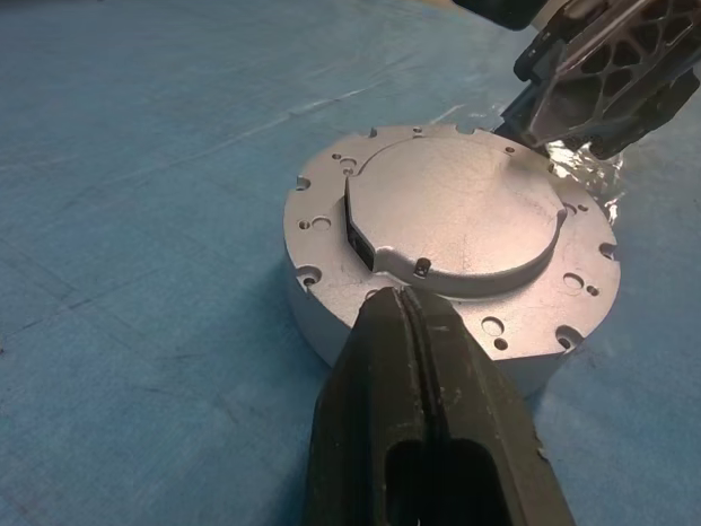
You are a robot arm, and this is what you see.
The spot at (163,125) appears at a camera distance of 228 mm.
A straight line from the spot at (388,271) to the spot at (419,274) would be 8 mm long.
Out of the spot at (434,260) and the spot at (255,189), closest to the camera is the spot at (434,260).
As for the spot at (585,359) and the spot at (388,271), the farther away is the spot at (585,359).
